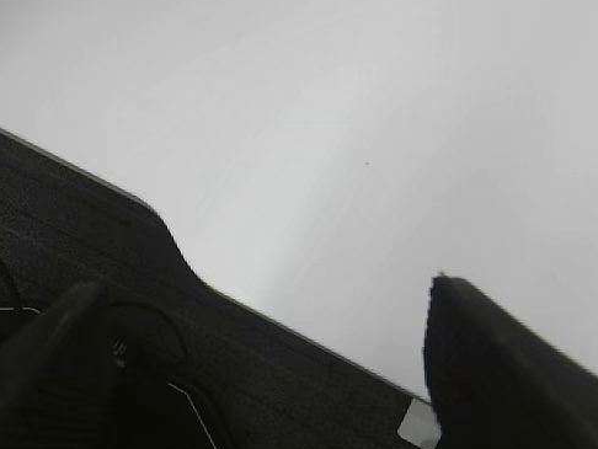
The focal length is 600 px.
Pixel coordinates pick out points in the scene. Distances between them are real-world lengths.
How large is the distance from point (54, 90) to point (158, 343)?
2.370 ft

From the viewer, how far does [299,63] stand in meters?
0.321

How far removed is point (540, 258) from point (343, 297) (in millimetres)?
92

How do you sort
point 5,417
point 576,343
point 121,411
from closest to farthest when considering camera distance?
point 5,417, point 576,343, point 121,411

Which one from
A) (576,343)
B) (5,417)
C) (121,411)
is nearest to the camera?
(5,417)

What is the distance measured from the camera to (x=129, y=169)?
315mm

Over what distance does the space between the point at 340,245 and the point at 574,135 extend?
0.127 m

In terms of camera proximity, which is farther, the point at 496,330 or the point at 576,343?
the point at 576,343

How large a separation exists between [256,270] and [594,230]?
15.9cm

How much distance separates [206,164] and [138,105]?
0.166ft

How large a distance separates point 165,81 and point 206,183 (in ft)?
0.205

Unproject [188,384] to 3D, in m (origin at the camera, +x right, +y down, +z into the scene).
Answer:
(-0.177, 0.257, 0.977)

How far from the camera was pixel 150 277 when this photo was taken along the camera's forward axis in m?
1.017

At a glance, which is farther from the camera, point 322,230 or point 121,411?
point 121,411

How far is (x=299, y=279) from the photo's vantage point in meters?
0.286

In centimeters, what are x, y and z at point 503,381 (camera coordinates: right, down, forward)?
(3.0, 2.3, 9.0)

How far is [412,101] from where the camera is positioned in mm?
310

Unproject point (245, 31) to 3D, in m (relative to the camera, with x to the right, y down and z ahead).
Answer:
(-0.029, -0.106, 0.329)

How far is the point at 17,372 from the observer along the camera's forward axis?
0.278ft

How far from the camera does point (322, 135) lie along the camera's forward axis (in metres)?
0.308

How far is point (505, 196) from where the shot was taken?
0.964 ft

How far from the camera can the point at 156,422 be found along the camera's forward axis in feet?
3.079
